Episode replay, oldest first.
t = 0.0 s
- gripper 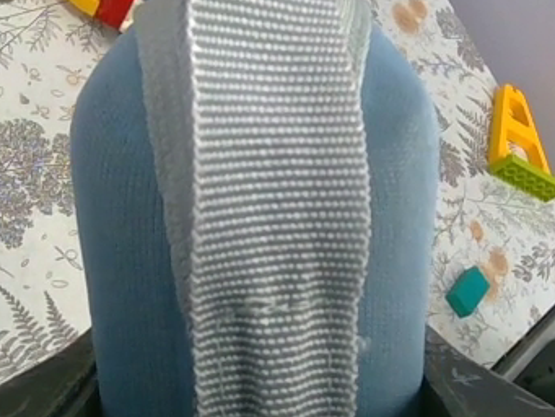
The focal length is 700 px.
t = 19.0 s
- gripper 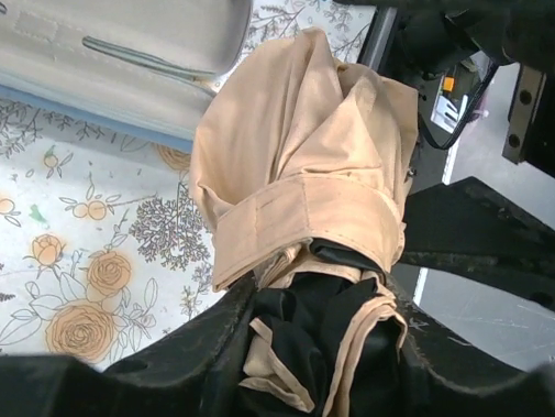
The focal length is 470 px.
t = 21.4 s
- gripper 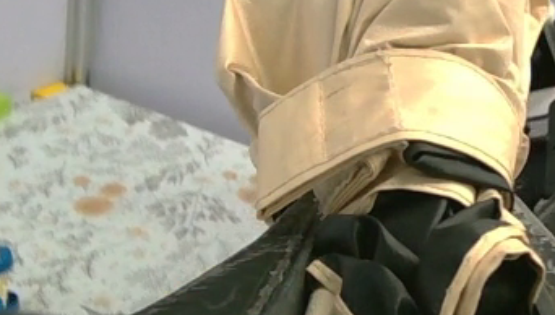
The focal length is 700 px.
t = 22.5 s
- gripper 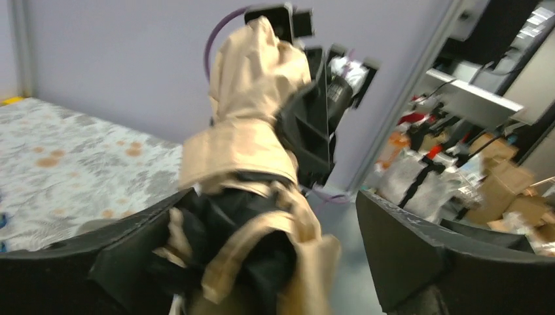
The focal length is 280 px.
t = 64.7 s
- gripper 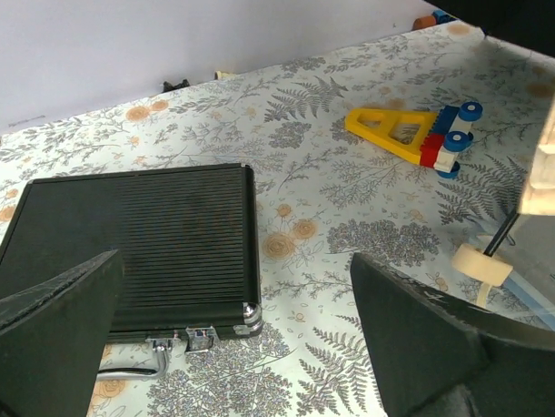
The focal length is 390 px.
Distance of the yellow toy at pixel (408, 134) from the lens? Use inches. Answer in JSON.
{"estimate_in": 23.4}
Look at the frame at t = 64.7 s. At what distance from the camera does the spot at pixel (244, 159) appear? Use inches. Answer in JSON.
{"estimate_in": 22.7}
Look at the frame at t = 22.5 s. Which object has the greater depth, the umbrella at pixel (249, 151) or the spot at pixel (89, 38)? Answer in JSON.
{"estimate": "spot at pixel (89, 38)"}
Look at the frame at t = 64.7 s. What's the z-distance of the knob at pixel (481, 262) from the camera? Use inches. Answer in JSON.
{"estimate_in": 14.4}
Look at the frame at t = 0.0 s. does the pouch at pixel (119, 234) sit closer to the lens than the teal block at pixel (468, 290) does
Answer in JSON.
{"estimate": true}
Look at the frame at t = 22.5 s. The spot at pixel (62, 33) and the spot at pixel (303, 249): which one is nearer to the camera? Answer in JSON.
{"estimate": "spot at pixel (303, 249)"}
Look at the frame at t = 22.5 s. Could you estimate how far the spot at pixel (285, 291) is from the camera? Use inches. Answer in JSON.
{"estimate_in": 3.6}
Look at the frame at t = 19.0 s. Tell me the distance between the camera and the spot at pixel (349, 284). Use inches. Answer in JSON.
{"estimate_in": 4.2}
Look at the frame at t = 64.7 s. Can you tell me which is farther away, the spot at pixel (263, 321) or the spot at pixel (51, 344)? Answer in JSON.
{"estimate": "spot at pixel (263, 321)"}
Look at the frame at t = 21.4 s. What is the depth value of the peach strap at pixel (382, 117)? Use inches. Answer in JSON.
{"estimate_in": 4.5}
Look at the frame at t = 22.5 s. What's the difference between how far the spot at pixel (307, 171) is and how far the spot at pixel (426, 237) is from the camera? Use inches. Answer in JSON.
{"estimate_in": 4.1}
